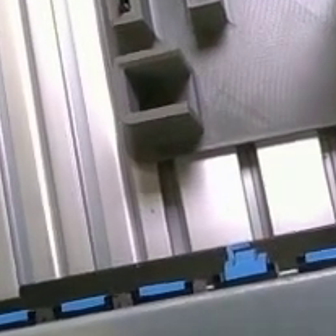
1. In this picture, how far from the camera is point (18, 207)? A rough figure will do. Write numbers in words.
Three hundred twenty-two millimetres.
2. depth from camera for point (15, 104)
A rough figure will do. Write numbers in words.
Three hundred thirty-two millimetres.
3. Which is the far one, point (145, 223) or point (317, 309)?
Point (145, 223).
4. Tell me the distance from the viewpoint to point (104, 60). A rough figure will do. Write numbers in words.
Three hundred twenty-six millimetres.
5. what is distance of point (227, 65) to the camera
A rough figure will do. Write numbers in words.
Three hundred seven millimetres.
